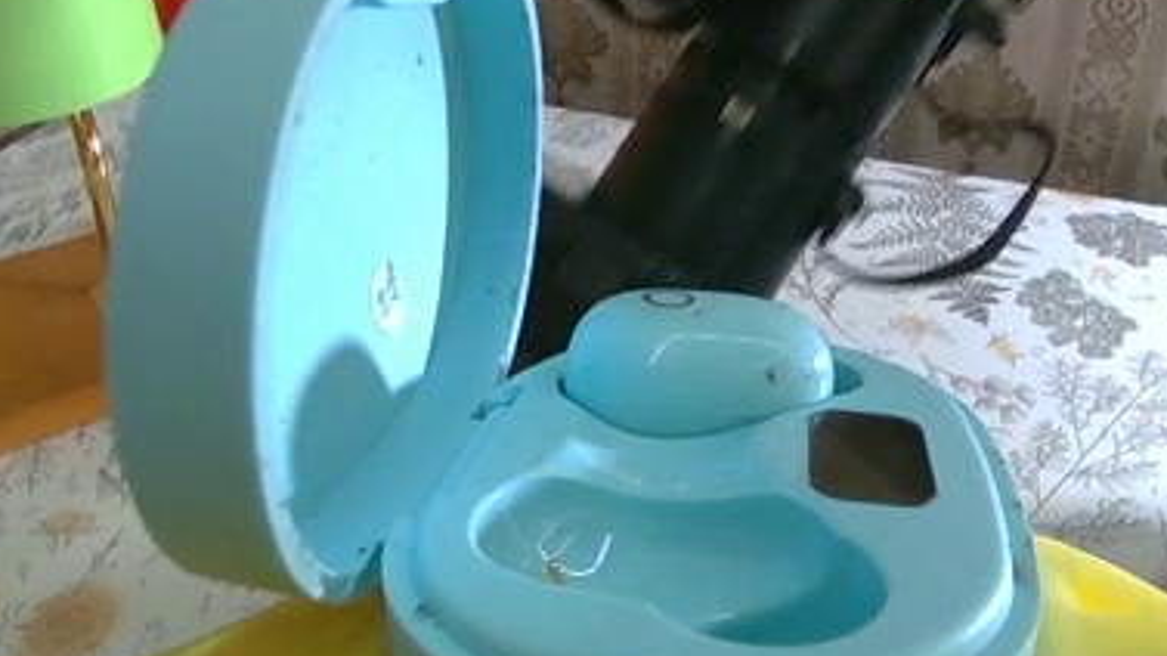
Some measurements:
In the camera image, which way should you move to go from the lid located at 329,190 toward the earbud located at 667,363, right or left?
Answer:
right
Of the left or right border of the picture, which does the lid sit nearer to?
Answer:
left
